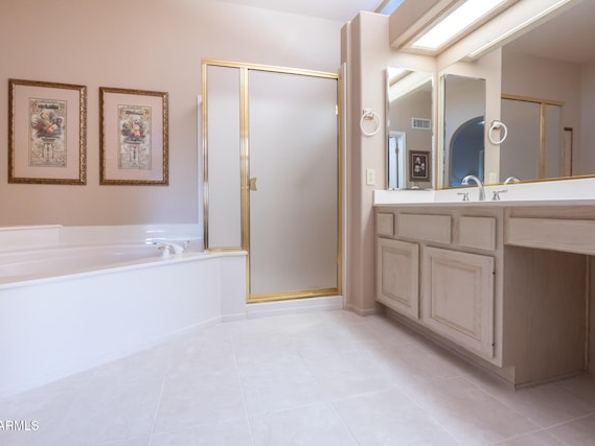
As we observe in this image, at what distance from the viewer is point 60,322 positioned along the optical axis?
1.48 m

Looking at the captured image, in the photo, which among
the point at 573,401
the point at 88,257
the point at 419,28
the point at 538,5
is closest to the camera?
the point at 573,401

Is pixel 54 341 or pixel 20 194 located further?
pixel 20 194

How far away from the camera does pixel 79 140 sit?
9.05 feet

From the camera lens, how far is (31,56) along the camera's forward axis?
2.64 meters

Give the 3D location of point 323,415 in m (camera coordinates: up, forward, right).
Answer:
(-0.74, 1.19, 0.10)

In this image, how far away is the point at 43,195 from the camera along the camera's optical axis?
2703mm

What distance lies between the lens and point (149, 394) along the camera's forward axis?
1.34m

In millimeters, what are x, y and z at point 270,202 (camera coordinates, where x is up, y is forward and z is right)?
(164, 2414, -212)

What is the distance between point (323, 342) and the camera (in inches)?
73.9

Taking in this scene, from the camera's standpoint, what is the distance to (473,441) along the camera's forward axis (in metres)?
1.05

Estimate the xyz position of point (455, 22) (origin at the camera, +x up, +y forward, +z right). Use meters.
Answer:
(1.38, 2.13, 1.09)

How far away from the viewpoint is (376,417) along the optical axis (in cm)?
118

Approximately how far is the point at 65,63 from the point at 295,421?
10.9 feet

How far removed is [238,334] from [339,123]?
175 centimetres

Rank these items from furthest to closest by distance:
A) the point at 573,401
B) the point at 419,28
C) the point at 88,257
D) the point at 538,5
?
the point at 88,257 → the point at 419,28 → the point at 538,5 → the point at 573,401

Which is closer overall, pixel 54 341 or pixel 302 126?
pixel 54 341

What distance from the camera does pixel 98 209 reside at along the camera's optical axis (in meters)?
2.81

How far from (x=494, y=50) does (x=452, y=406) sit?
213 cm

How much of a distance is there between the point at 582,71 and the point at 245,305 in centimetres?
241

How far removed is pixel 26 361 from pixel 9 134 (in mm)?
2220

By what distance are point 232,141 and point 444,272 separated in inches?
65.2

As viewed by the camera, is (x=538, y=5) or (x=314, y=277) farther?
(x=314, y=277)
